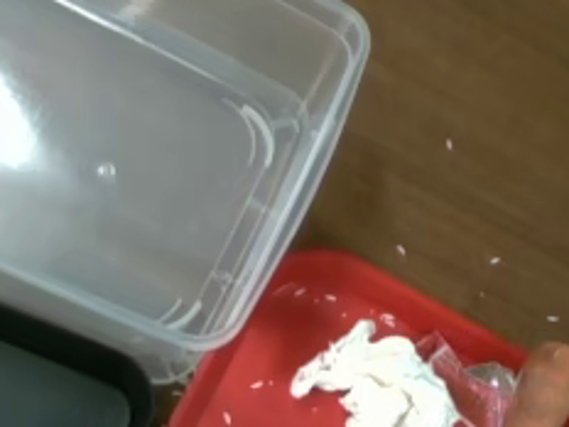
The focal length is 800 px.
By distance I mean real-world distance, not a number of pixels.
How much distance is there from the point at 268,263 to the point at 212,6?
0.16m

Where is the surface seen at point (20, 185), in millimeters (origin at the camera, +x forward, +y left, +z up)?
(439, 135, 13)

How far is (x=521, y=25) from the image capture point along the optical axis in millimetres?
551

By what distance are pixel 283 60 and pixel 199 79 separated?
0.06 meters

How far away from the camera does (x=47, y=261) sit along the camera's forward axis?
42.7cm

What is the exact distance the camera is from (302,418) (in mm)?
417

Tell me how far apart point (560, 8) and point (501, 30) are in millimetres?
56

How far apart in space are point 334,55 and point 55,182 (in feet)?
0.53

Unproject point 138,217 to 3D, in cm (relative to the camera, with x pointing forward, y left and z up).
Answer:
(44.5, 7.7, -0.3)

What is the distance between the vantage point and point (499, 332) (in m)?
0.46

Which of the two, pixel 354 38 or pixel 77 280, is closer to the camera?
pixel 354 38

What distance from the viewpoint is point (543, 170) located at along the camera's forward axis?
1.676 feet

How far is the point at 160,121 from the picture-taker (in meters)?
0.47

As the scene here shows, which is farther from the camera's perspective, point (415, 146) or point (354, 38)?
point (415, 146)

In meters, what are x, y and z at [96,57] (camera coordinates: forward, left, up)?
(0.474, 0.102, 0.085)

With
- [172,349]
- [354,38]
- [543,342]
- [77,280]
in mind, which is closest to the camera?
[172,349]

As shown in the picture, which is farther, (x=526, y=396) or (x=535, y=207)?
(x=535, y=207)

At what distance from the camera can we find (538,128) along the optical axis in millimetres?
523

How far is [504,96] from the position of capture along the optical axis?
526mm

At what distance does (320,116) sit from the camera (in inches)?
15.57

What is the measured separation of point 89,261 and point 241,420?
0.376ft

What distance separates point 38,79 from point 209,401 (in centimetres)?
19.9

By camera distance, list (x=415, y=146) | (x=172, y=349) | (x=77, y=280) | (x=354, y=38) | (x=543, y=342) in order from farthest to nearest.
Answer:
1. (x=415, y=146)
2. (x=543, y=342)
3. (x=77, y=280)
4. (x=354, y=38)
5. (x=172, y=349)
